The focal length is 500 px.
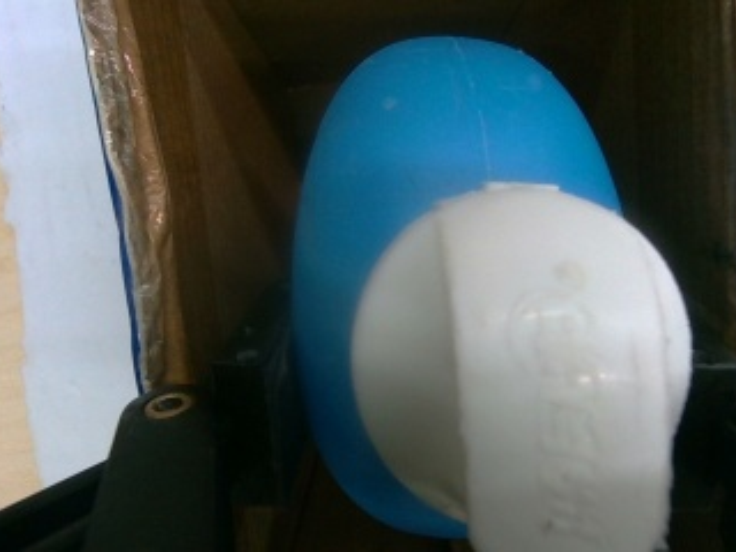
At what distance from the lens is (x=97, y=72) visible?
0.073 meters

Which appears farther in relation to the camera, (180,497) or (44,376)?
(44,376)

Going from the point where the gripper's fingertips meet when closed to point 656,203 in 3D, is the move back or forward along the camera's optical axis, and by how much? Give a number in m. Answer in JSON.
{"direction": "back", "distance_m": 0.032}

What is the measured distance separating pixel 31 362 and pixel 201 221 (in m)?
0.218

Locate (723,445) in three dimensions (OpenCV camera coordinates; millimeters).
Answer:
(51, 24, 68)

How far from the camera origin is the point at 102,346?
0.833 feet

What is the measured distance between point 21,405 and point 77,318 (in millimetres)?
56

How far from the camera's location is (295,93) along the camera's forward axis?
0.742 ft

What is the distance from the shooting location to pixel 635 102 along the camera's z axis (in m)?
0.097

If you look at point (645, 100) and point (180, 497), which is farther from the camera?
point (645, 100)

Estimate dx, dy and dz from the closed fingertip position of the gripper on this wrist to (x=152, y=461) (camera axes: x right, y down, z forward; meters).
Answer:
(-0.043, 0.014, -0.052)

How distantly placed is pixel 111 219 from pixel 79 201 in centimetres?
1.7

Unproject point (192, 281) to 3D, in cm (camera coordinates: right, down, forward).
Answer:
(-3.0, 0.1, 8.8)

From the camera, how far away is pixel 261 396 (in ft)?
0.234

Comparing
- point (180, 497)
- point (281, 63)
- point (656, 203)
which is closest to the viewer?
point (180, 497)

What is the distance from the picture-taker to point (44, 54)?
0.244 m

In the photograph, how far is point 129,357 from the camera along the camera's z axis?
0.254 m

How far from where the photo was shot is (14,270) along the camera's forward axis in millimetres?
258

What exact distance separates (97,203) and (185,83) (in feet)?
0.587

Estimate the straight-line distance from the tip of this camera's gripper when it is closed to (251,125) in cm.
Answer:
7.6

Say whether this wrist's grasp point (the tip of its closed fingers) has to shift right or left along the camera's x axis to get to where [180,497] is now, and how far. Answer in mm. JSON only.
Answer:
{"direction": "left", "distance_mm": 38}

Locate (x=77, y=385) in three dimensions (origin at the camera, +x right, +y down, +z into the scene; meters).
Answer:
(-0.144, 0.054, 0.257)

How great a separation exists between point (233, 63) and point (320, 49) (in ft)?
0.187

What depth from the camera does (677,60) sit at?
8.5cm

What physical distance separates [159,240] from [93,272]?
0.658ft

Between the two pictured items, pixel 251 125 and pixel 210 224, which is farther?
pixel 251 125

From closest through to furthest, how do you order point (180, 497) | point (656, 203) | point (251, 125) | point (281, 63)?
point (180, 497) < point (656, 203) < point (251, 125) < point (281, 63)
